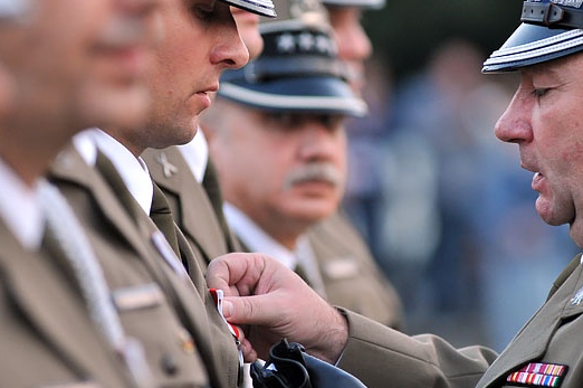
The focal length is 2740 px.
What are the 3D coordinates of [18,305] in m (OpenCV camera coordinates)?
(-0.39, 0.16, 3.89)

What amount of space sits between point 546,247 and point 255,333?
2079 cm

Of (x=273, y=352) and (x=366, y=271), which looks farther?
(x=366, y=271)

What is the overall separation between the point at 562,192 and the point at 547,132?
0.18 m

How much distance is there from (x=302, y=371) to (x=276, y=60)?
4.89 metres

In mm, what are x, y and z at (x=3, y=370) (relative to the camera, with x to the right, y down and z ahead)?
(-394, 242, 3762)

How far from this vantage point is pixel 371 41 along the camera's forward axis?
3730cm

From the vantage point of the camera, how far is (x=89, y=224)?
15.5 ft

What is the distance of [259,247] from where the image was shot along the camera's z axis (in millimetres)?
11287

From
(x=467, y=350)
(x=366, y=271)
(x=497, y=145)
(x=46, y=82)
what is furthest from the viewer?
(x=497, y=145)

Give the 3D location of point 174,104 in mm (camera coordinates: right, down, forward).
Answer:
(-284, -218, 6680)

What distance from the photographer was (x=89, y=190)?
4.72 metres

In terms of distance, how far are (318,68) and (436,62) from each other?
22.8 m

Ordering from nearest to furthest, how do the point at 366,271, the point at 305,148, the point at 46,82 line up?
the point at 46,82
the point at 305,148
the point at 366,271

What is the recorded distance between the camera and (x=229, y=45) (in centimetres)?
696

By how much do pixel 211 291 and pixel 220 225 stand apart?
1738 mm

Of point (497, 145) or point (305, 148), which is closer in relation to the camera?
point (305, 148)

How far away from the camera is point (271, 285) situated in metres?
7.45

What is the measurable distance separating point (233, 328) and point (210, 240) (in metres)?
1.17

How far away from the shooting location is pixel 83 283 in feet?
14.0

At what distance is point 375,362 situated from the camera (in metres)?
7.75

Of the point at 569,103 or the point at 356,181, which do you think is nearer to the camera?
the point at 569,103

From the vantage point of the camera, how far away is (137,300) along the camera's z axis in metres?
4.61
